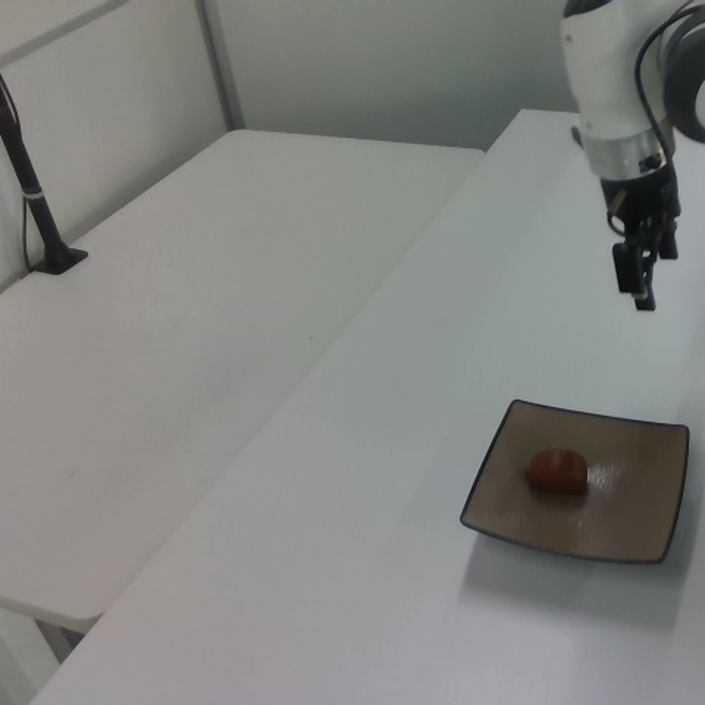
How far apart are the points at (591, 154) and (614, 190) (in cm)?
4.5
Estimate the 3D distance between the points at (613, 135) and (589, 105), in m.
0.04
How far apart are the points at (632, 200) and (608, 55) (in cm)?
16.3
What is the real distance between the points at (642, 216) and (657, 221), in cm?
5.2
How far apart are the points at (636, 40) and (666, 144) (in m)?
0.12
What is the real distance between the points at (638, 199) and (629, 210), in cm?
1.8
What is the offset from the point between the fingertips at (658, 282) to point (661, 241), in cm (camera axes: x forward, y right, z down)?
1.2, 0.6, -4.9
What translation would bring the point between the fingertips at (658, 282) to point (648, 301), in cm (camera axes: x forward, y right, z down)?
-4.5, -2.1, 2.5
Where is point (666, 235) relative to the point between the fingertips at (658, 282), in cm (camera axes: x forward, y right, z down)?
0.3, 0.9, -5.5
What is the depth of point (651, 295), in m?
0.98
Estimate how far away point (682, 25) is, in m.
0.79
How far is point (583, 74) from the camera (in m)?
0.83
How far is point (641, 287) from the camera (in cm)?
94.7
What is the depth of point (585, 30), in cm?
80.1
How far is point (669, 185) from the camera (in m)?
0.92
